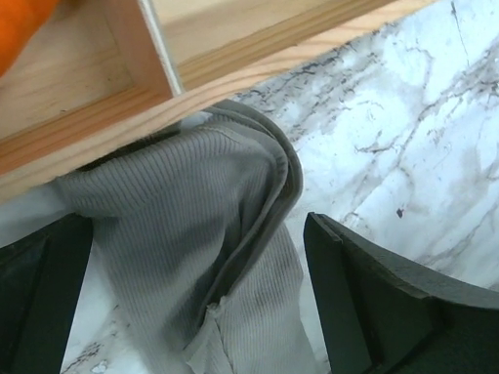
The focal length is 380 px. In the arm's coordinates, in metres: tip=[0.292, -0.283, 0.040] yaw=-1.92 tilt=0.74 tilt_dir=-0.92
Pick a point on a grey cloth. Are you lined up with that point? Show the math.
Grey cloth: pixel (187, 209)
Spot straight below the gripper: (186, 214)
Offset right in the image ≈ 0.002 m
Offset up in the image ≈ 0.002 m
Image right, in the arm's axes = (cos(yaw), sin(yaw)) = (cos(-1.92), sin(-1.92)) = (-0.342, -0.940)
Image up, in the arm's axes = (-sin(yaw), cos(yaw)) = (0.940, -0.342)
Move = offset right × image right + offset up × image up = 0.002 × (-0.342, -0.940) + 0.002 × (0.940, -0.342) = (0.001, -0.003) m
Target = tip + move = (0.292, -0.283) + (0.001, -0.003) = (0.293, -0.286) m
Length of the move = √(0.001² + (-0.003)²) = 0.003 m
Lined up (within 0.02 m)? 0.003 < 0.02, so yes
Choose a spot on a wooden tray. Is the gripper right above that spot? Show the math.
Wooden tray: pixel (175, 22)
Spot straight below the gripper: (186, 214)
Offset right in the image ≈ 0.000 m
Offset up in the image ≈ 0.075 m
Image right, in the arm's axes = (cos(yaw), sin(yaw)) = (cos(-1.92), sin(-1.92)) = (-0.342, -0.940)
Image up, in the arm's axes = (-sin(yaw), cos(yaw)) = (0.940, -0.342)
Move = offset right × image right + offset up × image up = 0.000 × (-0.342, -0.940) + 0.075 × (0.940, -0.342) = (0.070, -0.026) m
Target = tip + move = (0.292, -0.283) + (0.070, -0.026) = (0.362, -0.309) m
Length of the move = √(0.070² + (-0.026)²) = 0.075 m
Lined up (within 0.02 m)? 0.075 ≥ 0.02, so no
